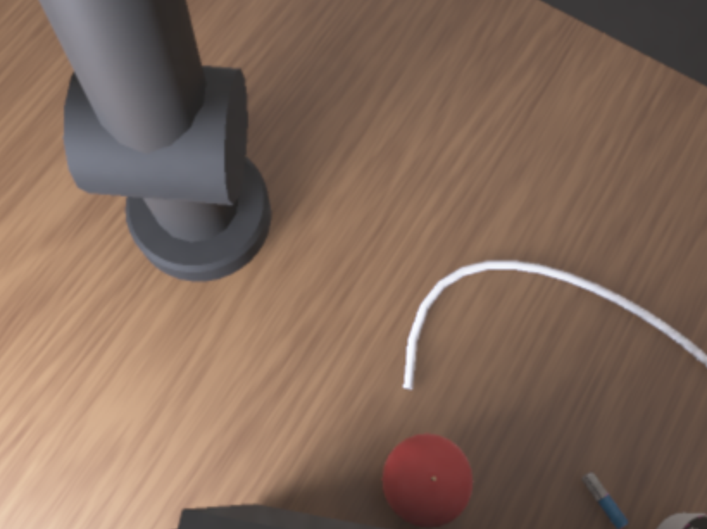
Operator: Depth reading at the spot at pixel (x=392, y=309) (centimetres)?
Robot: The spot at pixel (x=392, y=309) appears at a camera distance of 59.6cm.
Operator: Compute the depth of the battery at pixel (x=604, y=500) in camera coordinates. Answer in centimetres.
Robot: The camera sees the battery at pixel (x=604, y=500) at a depth of 54.4cm.
Operator: Please tell me the depth of the spot at pixel (x=195, y=421) as seen from the camera. Answer in centimetres.
Robot: The camera sees the spot at pixel (x=195, y=421) at a depth of 56.4cm.
Operator: Give me the range from the camera to the spot at pixel (x=456, y=481). Answer in centimetres.
Robot: The depth of the spot at pixel (x=456, y=481) is 50.1cm.
Operator: What's the distance from my viewpoint to the spot at pixel (x=223, y=242) (centimetres)?
Robot: The distance between the lens and the spot at pixel (x=223, y=242) is 57.3cm.
Operator: In terms of distance from the camera, does the spot at pixel (x=137, y=219) exceed the spot at pixel (x=107, y=42)? Yes or no?
Robot: Yes.
Operator: Distance of the spot at pixel (x=225, y=273) from the lens (centimetres)?
Robot: The spot at pixel (x=225, y=273) lies at roughly 58.8cm from the camera.
